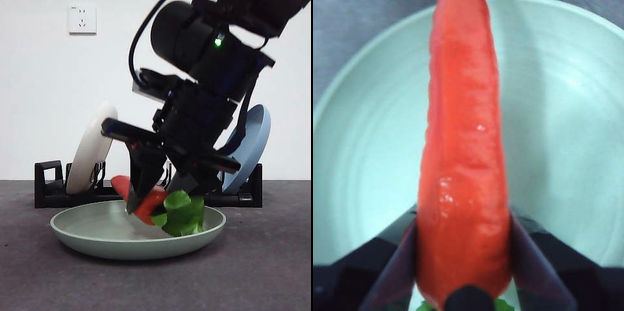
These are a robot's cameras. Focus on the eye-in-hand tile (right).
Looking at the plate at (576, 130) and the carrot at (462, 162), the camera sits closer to the carrot.
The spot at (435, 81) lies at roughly 112 mm from the camera.
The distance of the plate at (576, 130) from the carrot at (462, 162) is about 83 mm.
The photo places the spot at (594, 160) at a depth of 152 mm.
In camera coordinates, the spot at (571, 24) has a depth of 144 mm.
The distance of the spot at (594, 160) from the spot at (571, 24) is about 69 mm.
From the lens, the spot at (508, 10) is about 160 mm away.
